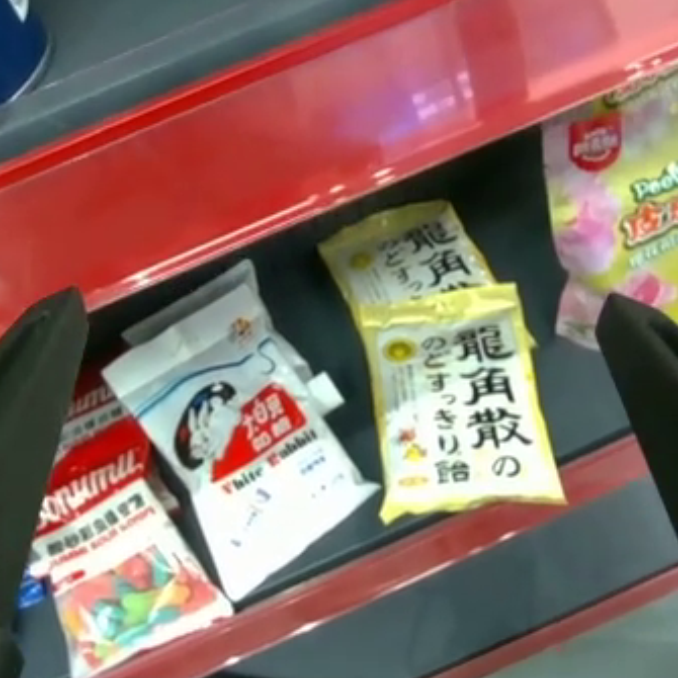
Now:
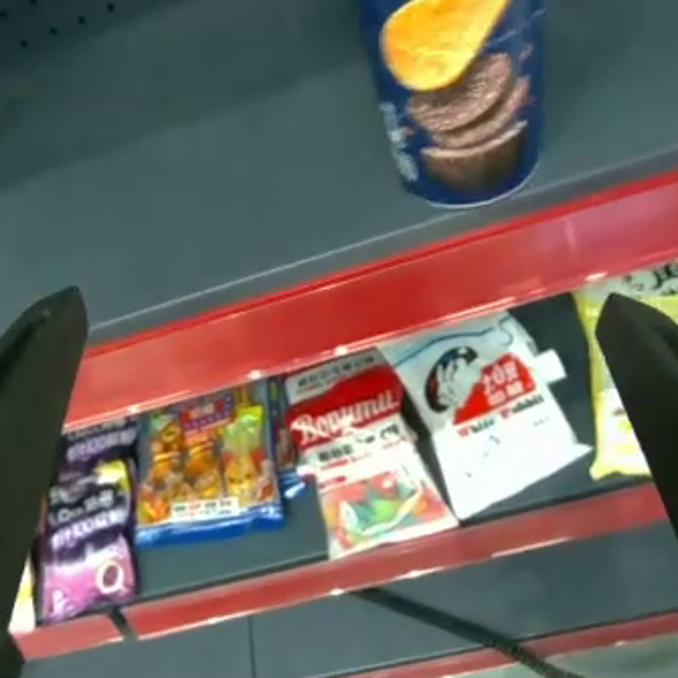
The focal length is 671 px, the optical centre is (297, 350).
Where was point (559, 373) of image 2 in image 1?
[335, 399]
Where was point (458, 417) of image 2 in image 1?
[217, 472]
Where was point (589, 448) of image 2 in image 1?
[377, 486]
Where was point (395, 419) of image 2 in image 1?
[139, 487]
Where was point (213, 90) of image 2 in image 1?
out of view
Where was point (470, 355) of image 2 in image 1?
[227, 391]
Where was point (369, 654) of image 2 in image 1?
out of view
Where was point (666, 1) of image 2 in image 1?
out of view
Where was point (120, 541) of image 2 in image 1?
out of view
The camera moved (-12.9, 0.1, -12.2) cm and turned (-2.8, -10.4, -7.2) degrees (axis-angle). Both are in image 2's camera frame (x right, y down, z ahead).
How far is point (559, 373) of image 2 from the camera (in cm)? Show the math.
Same point in image 1: (335, 399)
Lens distortion: small
Corrected for the turn = (335, 399) rotated by (2.8, 10.4, 7.2) degrees = (455, 379)
Shift in x = 455 - 559 = -104 px
Pixels from centre = 455 - 297 = 158 px
Depth = (focal length * move right - pixels from centre * move ahead) / shift = (671 * (-12.9) - 158 * (-12.2)) / (-104) = (-8655.9 - (-1927.6)) / (-104) = -6728.3 / (-104) = 64.7 cm
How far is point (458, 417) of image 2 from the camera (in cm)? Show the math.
Same point in image 1: (217, 472)
Lens distortion: small
Corrected for the turn = (217, 472) rotated by (2.8, 10.4, 7.2) degrees = (327, 434)
Shift in x = 327 - 458 = -131 px
Pixels from centre = 327 - 297 = 30 px
Depth = (focal length * move right - pixels from centre * move ahead) / shift = (671 * (-12.9) - 30 * (-12.2)) / (-131) = (-8655.9 - (-366)) / (-131) = -8289.9 / (-131) = 63.3 cm
